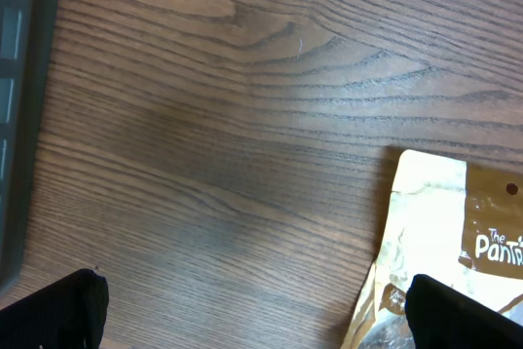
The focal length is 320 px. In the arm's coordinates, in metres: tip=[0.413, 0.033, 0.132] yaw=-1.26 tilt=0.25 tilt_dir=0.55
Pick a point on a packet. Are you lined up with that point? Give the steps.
Packet: at (473, 229)
Spot straight below the gripper: (264, 182)
Offset right in the image ≈ 0.134 m
Offset up in the image ≈ -0.019 m
Image right, in the arm's axes = (cos(yaw), sin(yaw)) = (cos(-1.26), sin(-1.26)) = (0.306, -0.952)
Image up, in the arm's axes = (-sin(yaw), cos(yaw)) = (0.952, 0.306)
Move = offset right * image right + offset up * image up = 0.134 * (0.306, -0.952) + (-0.019) * (0.952, 0.306) = (0.023, -0.133) m
Target = tip + move = (0.413, 0.033) + (0.023, -0.133) = (0.436, -0.100) m
Distance to move = sqrt(0.023^2 + (-0.133)^2) = 0.135 m
Lined up (within 0.02 m)? 0.135 >= 0.02, so no
